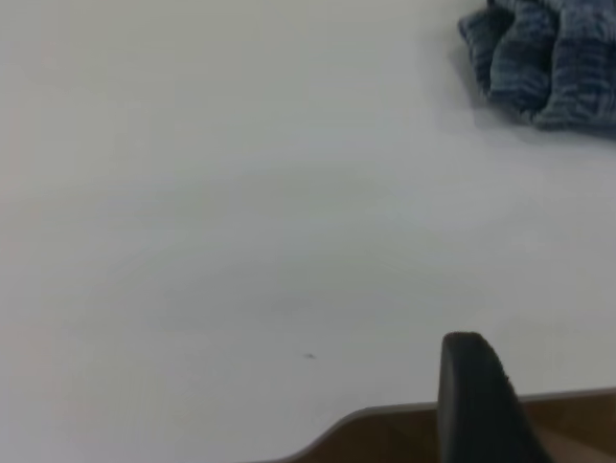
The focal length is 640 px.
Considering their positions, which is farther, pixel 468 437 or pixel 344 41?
pixel 344 41

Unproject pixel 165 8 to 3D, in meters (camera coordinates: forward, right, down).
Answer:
(0.560, -0.123, -0.192)

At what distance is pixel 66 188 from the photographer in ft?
1.56

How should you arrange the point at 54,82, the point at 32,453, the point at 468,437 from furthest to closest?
the point at 54,82 → the point at 32,453 → the point at 468,437

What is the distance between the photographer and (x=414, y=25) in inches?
20.94

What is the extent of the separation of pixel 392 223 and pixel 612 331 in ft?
0.49

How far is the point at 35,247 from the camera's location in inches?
17.84

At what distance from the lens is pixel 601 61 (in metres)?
0.46

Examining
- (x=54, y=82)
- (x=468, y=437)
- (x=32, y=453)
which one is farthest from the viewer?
(x=54, y=82)

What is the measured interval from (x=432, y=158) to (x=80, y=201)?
0.26 metres

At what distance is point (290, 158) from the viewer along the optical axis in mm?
471

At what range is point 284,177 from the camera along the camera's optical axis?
1.521 ft

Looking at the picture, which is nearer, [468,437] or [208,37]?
[468,437]

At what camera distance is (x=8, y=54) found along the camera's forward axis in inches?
21.61

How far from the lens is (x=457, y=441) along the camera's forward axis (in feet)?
0.29

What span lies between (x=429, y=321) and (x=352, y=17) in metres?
0.28

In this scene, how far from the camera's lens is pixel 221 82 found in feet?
1.69

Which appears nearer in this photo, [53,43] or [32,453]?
[32,453]

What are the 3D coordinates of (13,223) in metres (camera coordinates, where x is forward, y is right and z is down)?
(0.464, -0.210, -0.006)

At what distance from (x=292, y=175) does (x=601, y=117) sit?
223 millimetres

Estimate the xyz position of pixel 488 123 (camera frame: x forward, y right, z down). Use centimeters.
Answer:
(46.8, 13.2, -7.9)

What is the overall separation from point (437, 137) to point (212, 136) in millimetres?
169

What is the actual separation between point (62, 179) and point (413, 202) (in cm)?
25.8
